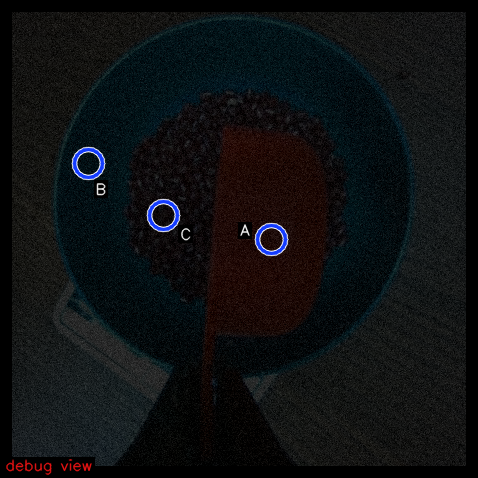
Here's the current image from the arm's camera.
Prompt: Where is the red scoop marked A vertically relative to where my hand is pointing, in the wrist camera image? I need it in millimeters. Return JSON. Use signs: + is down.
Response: {"down_mm": -30}

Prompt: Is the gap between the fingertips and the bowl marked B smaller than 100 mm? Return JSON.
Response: {"value": false}

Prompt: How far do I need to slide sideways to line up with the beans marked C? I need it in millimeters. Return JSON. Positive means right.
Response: {"right_mm": -31}

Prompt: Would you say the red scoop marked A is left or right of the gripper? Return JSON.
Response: {"value": "right"}

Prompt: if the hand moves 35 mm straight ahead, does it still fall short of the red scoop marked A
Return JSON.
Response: {"value": false}

